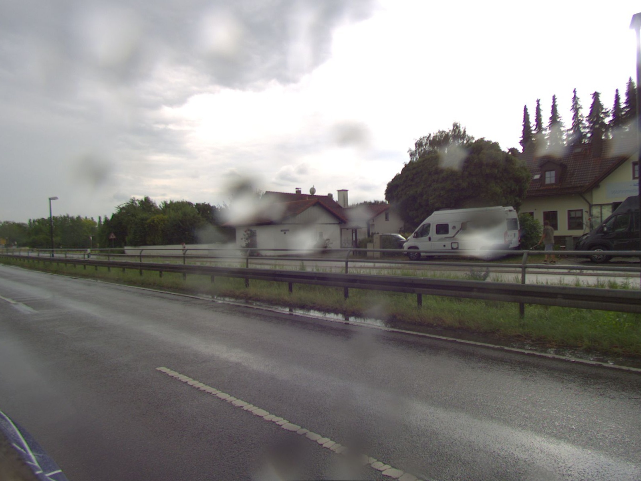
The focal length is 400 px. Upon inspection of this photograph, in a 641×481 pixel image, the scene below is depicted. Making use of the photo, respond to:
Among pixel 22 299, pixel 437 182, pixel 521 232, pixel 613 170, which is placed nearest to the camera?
pixel 22 299

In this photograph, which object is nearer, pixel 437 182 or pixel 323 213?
pixel 437 182

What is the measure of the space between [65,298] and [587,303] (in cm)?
1296

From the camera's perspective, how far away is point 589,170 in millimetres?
28165

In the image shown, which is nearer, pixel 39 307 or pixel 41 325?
pixel 41 325

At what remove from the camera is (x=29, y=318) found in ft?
28.3

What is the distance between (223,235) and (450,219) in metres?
27.6

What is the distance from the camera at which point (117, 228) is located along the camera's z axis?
54.6 meters

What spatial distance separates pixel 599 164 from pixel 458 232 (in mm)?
16492

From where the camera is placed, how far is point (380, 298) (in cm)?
944

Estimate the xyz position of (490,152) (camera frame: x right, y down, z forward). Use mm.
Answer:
(9771, -4923, 22452)

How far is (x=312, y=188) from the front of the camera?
2195 inches

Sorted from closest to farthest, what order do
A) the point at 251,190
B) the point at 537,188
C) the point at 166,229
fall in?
the point at 537,188
the point at 166,229
the point at 251,190

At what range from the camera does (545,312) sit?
671 centimetres

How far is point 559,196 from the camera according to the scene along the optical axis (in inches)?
1122

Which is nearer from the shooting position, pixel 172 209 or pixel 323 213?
pixel 323 213

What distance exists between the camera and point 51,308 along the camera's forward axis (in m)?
9.89

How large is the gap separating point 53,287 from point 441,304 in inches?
574

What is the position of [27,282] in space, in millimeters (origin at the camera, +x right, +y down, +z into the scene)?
(-12809, 1790, 18082)

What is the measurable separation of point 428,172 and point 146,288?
17253 millimetres

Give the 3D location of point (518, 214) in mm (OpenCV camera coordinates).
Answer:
(10073, -1275, 19895)

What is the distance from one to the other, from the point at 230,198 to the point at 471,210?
99.0 feet

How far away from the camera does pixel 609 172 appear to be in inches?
1003
